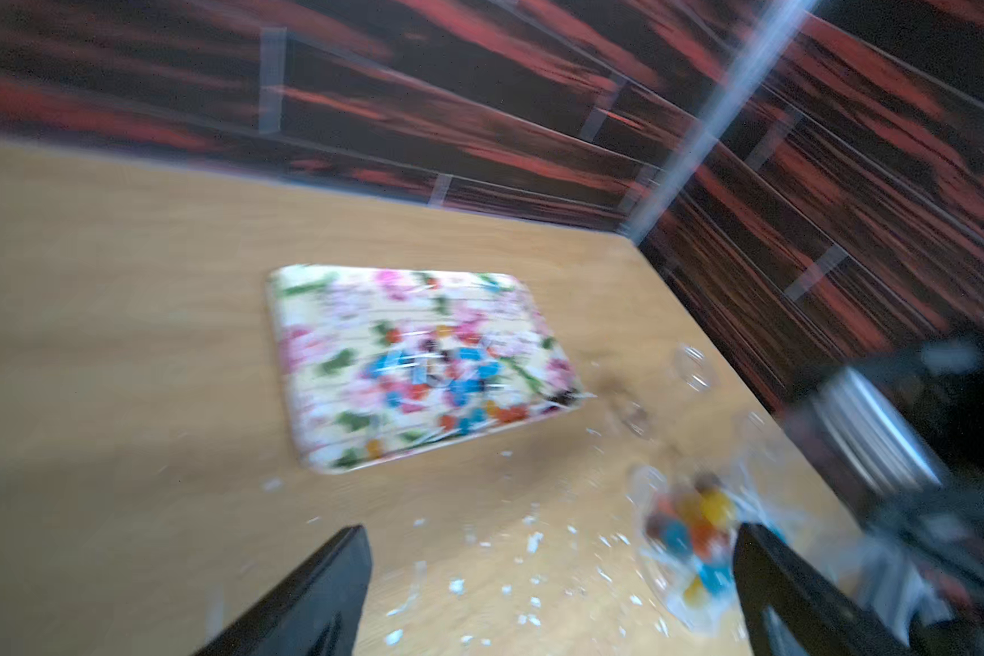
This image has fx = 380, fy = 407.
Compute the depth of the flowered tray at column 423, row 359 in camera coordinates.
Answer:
The camera is 392 mm from the flowered tray at column 423, row 359.
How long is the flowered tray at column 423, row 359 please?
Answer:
300 mm, roughly.
